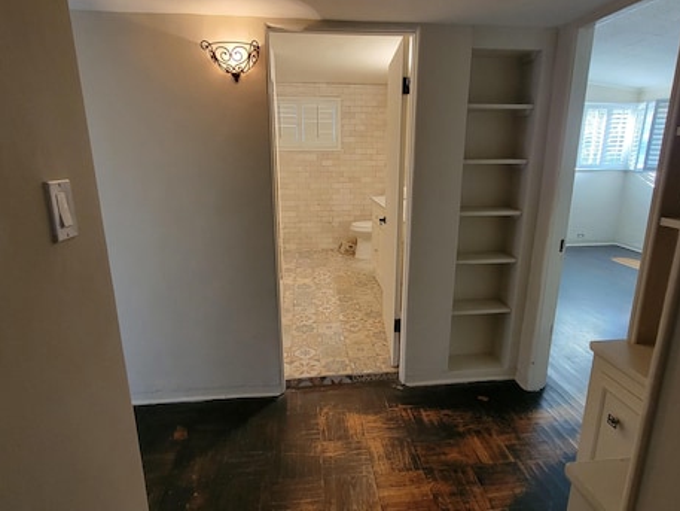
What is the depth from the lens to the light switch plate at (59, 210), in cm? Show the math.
Edges: (56, 179), (66, 240)
Real size across the view ≈ 12.6 cm
Apparent size = √((66 - 56)² + (240 - 179)²) = 62 px
Focal length ≈ 360 px
Distance from the camera = focal length × real size / apparent size = 360 × 12.6 / 62 = 73.2 cm
